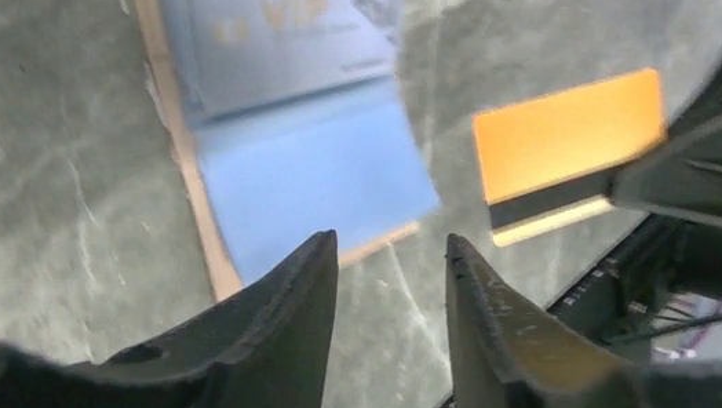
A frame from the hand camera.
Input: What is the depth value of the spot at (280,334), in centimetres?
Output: The spot at (280,334) lies at roughly 8.6 cm from the camera.
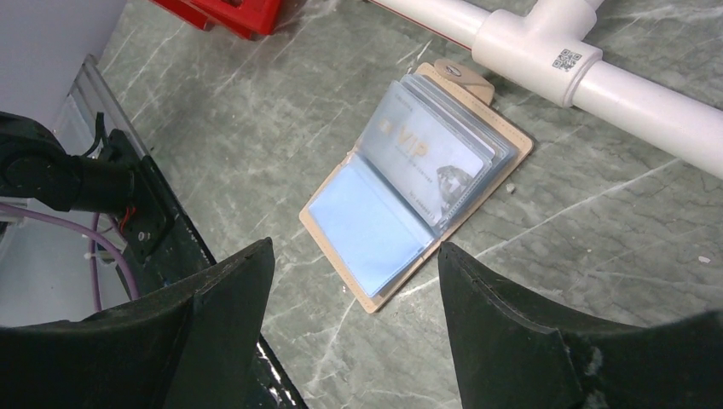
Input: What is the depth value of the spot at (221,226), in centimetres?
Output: The spot at (221,226) lies at roughly 36.9 cm from the camera.
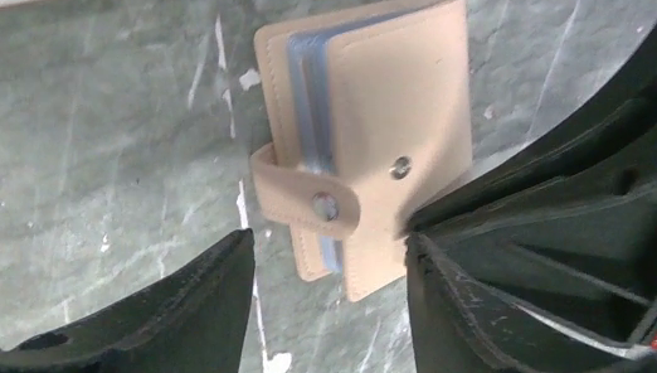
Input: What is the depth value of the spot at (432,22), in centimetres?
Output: The spot at (432,22) lies at roughly 18.3 cm from the camera.
